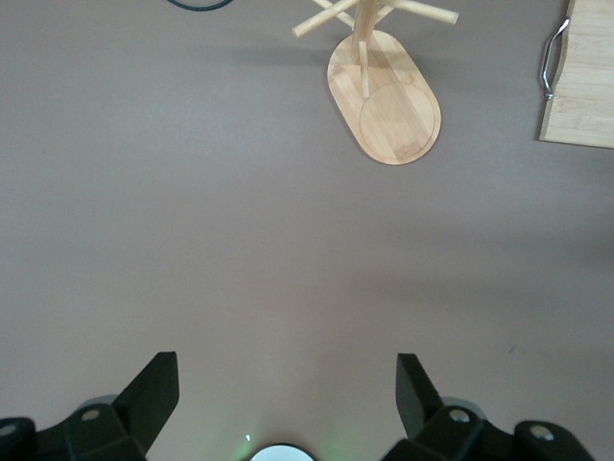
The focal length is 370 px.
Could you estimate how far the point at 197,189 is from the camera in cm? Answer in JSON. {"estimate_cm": 64.2}
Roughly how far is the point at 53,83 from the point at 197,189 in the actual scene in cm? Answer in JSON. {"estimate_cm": 30.0}
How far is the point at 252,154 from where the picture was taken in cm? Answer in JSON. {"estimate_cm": 62.5}
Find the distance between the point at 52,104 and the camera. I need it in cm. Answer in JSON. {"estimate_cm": 63.1}
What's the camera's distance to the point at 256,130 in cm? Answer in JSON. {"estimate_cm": 61.8}
